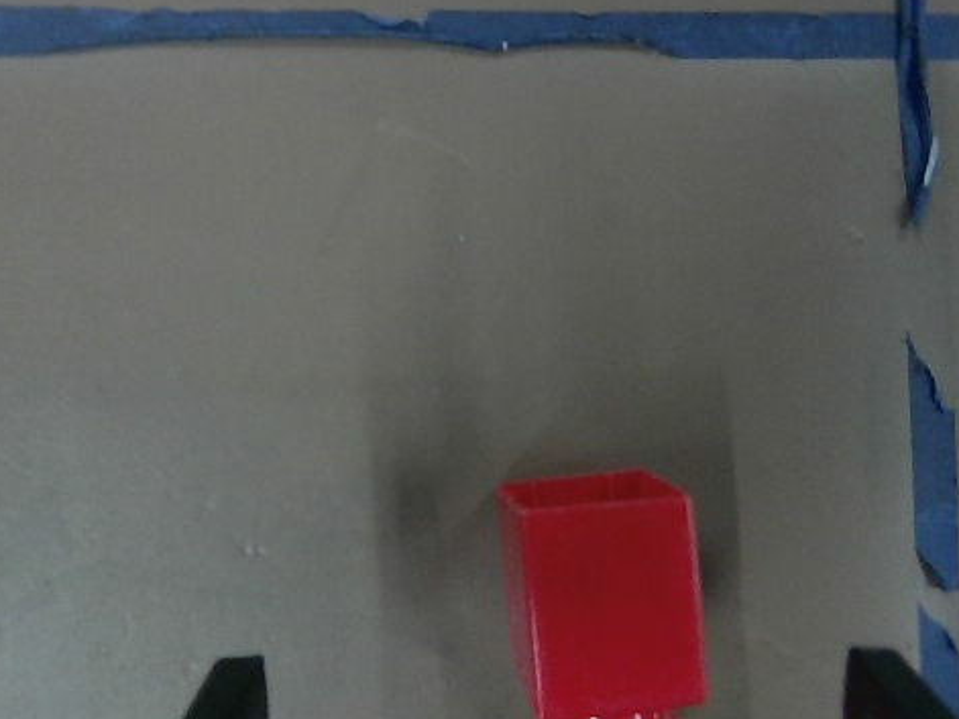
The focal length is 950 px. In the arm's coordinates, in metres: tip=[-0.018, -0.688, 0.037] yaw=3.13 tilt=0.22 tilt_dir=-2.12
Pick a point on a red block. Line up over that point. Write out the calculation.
Red block: pixel (601, 546)
Spot straight below the gripper: (548, 670)
Offset right in the image ~ 0.009 m
Offset up in the image ~ 0.021 m
Image right, in the arm's axes = (cos(yaw), sin(yaw)) = (cos(3.13), sin(3.13)) = (-1.000, 0.012)
Image up, in the arm's axes = (-sin(yaw), cos(yaw)) = (-0.012, -1.000)
Move = offset right * image right + offset up * image up = 0.009 * (-1.000, 0.012) + 0.021 * (-0.012, -1.000) = (-0.009, -0.021) m
Target = tip + move = (-0.018, -0.688) + (-0.009, -0.021) = (-0.027, -0.709) m
Length of the move = sqrt((-0.009)**2 + (-0.021)**2) = 0.023 m
Lined up before moving (within 0.02 m)? 0.023 >= 0.02, so no
